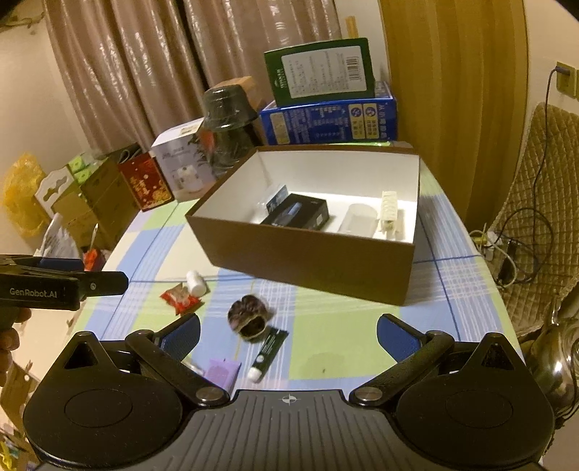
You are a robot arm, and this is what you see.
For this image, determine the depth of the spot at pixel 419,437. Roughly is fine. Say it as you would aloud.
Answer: forty millimetres
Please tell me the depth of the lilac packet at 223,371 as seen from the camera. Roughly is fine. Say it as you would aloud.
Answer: three hundred twenty millimetres
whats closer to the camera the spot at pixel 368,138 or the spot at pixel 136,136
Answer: the spot at pixel 368,138
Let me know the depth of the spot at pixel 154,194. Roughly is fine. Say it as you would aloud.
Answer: six hundred seventy-three millimetres
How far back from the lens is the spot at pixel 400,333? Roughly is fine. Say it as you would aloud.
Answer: one hundred seven millimetres
